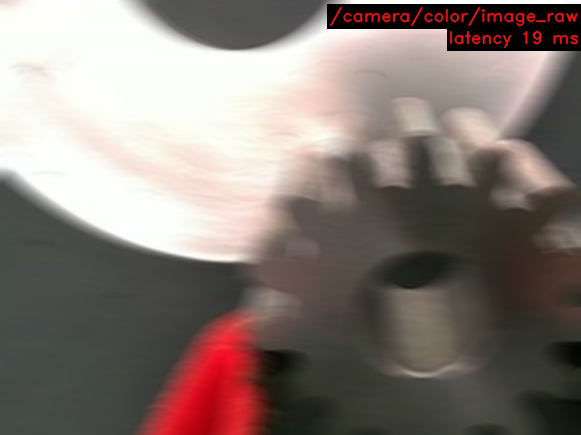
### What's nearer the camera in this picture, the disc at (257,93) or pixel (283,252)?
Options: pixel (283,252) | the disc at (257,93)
pixel (283,252)

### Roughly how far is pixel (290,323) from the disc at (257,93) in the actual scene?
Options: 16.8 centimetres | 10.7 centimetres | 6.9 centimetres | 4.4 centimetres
6.9 centimetres

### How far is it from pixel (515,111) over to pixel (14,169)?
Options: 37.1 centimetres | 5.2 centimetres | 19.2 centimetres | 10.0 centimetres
10.0 centimetres

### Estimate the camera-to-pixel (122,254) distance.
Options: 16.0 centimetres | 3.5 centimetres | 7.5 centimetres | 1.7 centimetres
16.0 centimetres

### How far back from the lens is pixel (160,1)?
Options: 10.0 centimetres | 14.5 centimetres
14.5 centimetres

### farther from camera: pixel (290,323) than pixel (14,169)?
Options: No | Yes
No

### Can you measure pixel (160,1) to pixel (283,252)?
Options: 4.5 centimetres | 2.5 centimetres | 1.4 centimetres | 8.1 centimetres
8.1 centimetres

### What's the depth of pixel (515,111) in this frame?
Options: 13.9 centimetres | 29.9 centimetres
13.9 centimetres

